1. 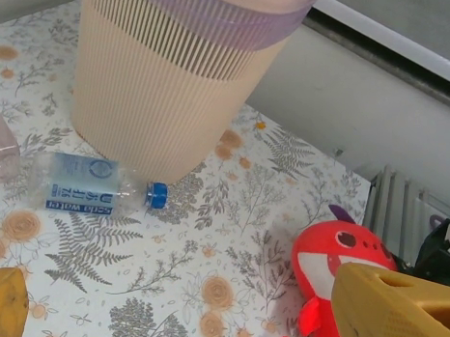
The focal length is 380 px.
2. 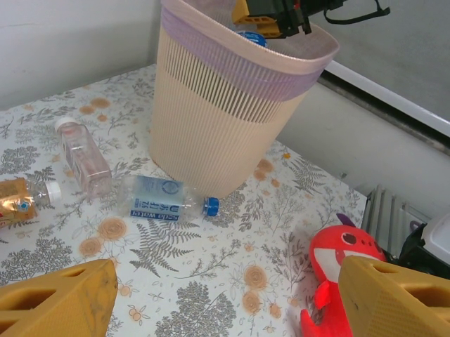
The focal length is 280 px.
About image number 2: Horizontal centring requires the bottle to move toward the right.
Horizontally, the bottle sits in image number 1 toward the left.
